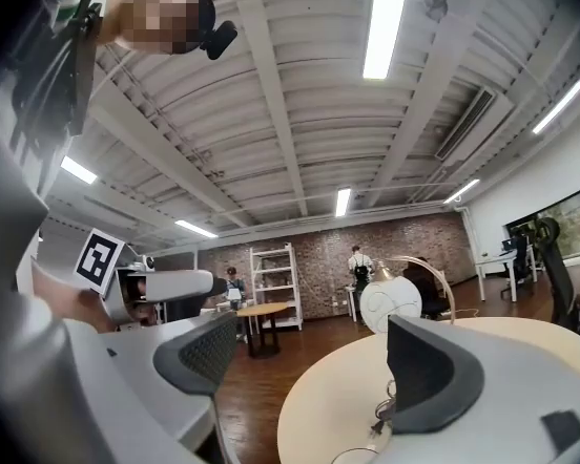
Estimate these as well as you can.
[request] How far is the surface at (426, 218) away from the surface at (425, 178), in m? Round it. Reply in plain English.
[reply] I get 1.6 m.
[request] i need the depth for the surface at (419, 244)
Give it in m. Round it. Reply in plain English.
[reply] 3.8 m, roughly.
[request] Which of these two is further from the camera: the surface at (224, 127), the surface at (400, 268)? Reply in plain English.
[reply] The surface at (400, 268) is the farther one.
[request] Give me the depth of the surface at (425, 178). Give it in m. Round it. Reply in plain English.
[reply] It's about 3.0 m away.
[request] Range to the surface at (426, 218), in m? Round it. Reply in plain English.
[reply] The depth is 3.9 m.
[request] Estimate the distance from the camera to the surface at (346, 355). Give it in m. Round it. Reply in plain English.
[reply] Its depth is about 0.6 m.
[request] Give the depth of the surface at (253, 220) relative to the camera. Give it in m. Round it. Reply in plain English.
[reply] It's roughly 4.7 m from the lens.
